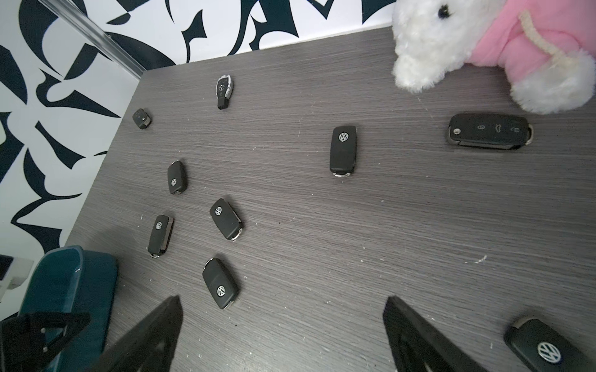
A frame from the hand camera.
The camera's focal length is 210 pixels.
<question>In the picture, is moving to the white teddy bear from the centre a move towards or away from the left edge?</question>
<answer>away from</answer>
<question>If you cut the photo in half but wanted to keep the car key at (493, 130), which half would you keep, left or right?</question>
<answer>right</answer>
<question>Suppose the image is mirrored top-to-bottom; is the white teddy bear then positioned lower in it than the car key at (493, 130)?</question>
<answer>yes</answer>
<question>If the gripper moved left, as seen from its wrist camera, would that carry it toward the car key at (493, 130)?</question>
<answer>no</answer>
<question>In OpenGL-style texture coordinates with v = 0 at the bottom of the image, which has the smaller v, the car key at (493, 130) or the white teddy bear?</question>
<answer>the car key</answer>
